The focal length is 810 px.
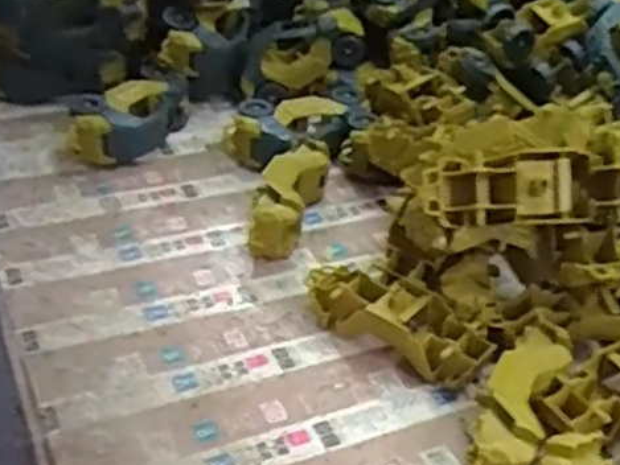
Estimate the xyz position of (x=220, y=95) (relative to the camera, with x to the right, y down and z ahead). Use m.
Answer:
(-0.115, -0.177, 1.146)

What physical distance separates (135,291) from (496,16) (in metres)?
0.53

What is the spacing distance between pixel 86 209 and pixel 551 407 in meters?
0.55

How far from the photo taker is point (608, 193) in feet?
2.11

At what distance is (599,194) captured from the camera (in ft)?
2.12

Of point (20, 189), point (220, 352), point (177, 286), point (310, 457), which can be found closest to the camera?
point (310, 457)

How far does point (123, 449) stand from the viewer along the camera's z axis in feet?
2.00

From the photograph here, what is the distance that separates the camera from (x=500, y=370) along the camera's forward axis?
59.9 centimetres

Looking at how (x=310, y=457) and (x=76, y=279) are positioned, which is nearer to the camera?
(x=310, y=457)

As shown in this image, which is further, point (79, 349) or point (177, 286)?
point (177, 286)

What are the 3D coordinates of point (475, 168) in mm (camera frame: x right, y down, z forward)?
(132, -48, 643)

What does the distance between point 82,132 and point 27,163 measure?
99mm

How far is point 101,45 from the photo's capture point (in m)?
1.12

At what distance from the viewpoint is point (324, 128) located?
98.5 cm

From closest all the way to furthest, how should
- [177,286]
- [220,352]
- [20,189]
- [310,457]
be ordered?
[310,457]
[220,352]
[177,286]
[20,189]

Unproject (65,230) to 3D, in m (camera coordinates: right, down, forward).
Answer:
(-0.250, 0.003, 0.883)

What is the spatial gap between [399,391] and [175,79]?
1.841 feet

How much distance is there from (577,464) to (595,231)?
213 mm

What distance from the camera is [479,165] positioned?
0.64 metres

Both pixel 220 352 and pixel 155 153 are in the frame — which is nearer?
pixel 220 352

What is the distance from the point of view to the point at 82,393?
2.196ft

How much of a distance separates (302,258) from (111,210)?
22.2cm

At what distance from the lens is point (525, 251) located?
0.70 metres
